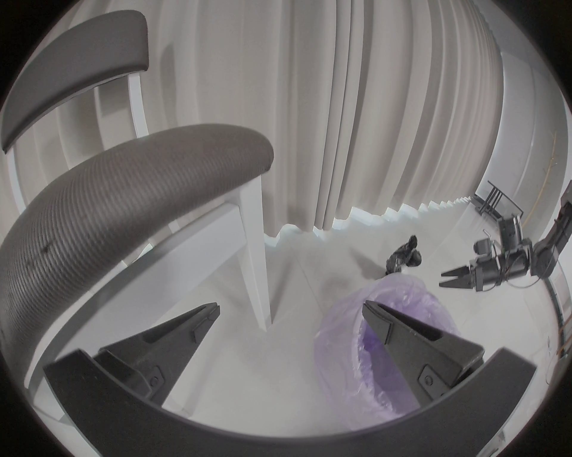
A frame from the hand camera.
Say how far the spot at pixel <382, 131> is from the spot at pixel <265, 94>. I need it in centimeters. Round it. Reply in plain English. -> I get 50 cm.
Depth check: which is nearer the camera, the spot at pixel <306, 92> or the spot at pixel <363, 268>? Reply in plain English. -> It looks like the spot at pixel <306, 92> is nearer.
Answer this for the image: the spot at pixel <331, 278> closer to the camera than the spot at pixel <265, 94>? -> No.
